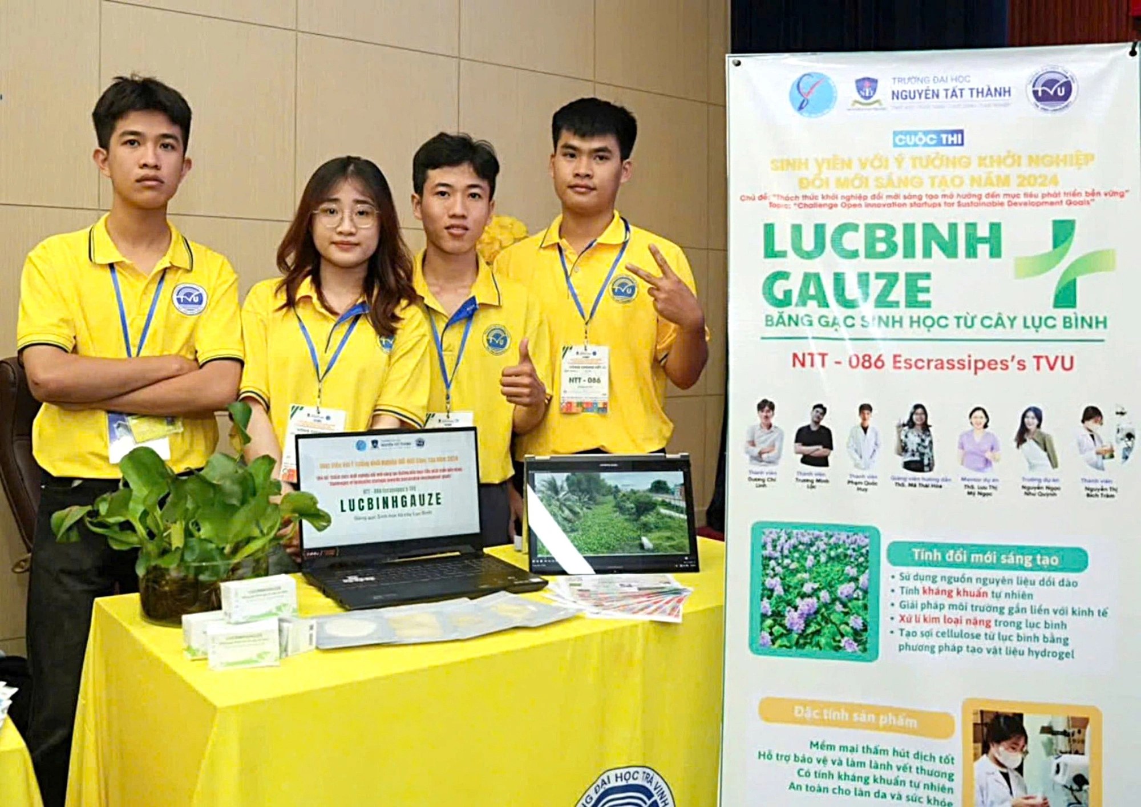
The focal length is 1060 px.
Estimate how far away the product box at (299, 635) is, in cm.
163.0
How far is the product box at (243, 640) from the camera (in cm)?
156.2
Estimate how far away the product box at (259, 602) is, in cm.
162.2
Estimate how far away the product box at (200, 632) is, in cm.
159.2
